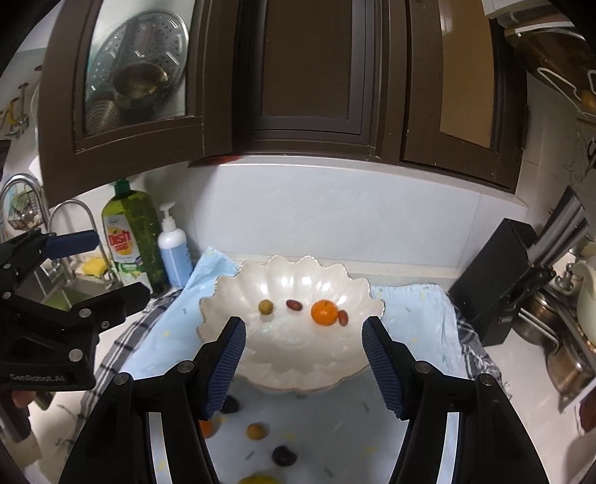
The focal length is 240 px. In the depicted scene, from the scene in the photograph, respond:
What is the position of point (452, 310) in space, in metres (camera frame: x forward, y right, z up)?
(0.381, 0.306, -0.131)

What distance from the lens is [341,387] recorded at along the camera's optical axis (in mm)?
282

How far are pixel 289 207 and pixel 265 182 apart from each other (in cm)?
6.3

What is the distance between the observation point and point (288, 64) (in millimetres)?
431

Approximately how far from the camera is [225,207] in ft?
1.443

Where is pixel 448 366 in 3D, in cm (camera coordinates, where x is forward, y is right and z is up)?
(29.5, 25.1, -20.3)

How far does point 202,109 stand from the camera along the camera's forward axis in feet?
1.066

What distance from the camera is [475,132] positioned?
0.383 m

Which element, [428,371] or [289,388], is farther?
[289,388]

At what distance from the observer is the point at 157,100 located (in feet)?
1.025

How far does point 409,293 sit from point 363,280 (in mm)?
128

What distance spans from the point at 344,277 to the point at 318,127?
0.336 m

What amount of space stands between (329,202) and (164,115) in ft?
1.165

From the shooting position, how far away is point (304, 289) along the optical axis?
44.4 cm

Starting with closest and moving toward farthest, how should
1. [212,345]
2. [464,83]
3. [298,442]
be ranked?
[212,345] < [298,442] < [464,83]

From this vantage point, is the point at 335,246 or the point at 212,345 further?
the point at 335,246

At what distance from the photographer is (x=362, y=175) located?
0.393 meters

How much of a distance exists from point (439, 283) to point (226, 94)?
58.0 cm

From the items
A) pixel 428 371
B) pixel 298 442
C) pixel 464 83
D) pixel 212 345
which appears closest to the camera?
pixel 428 371

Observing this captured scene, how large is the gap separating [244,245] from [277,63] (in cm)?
42.6

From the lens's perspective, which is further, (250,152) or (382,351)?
(250,152)

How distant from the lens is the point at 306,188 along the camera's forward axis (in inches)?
16.25

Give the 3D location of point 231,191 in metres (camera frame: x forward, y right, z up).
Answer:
(0.424, -0.124, 0.096)
